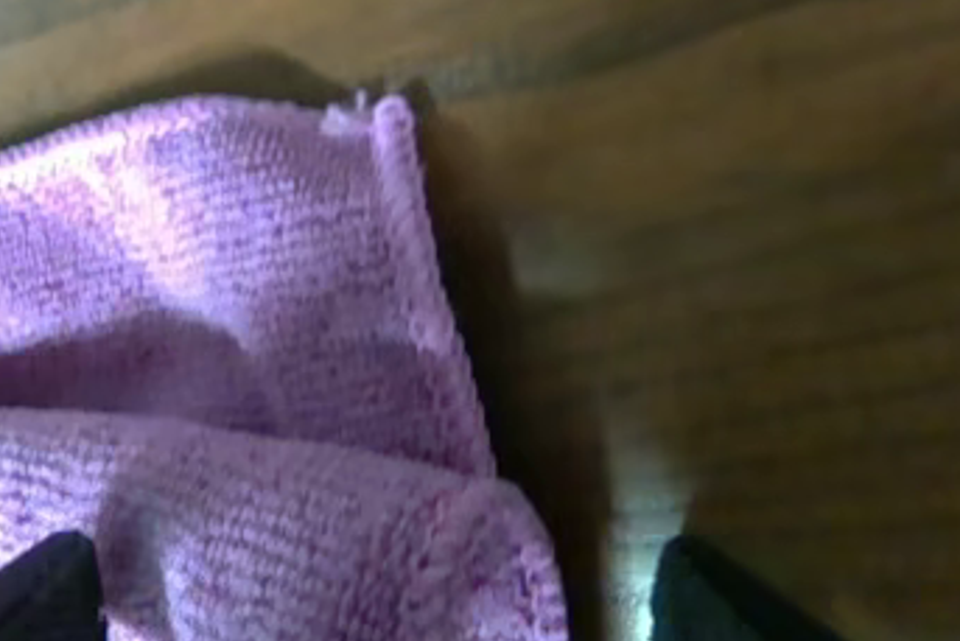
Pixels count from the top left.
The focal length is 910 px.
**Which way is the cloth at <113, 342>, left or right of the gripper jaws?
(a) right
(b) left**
b

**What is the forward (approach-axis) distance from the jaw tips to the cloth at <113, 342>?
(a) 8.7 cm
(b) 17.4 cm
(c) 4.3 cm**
c

